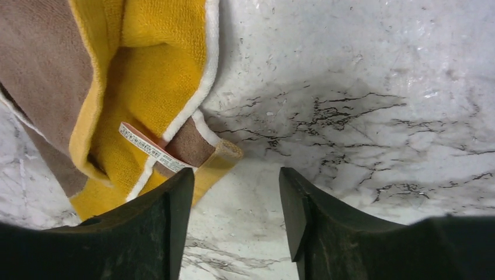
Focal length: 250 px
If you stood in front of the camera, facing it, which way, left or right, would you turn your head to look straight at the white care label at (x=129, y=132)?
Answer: Right.
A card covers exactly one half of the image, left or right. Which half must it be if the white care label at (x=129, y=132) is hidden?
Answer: Left.
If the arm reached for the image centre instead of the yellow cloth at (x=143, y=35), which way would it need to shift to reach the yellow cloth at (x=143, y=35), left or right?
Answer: Left.
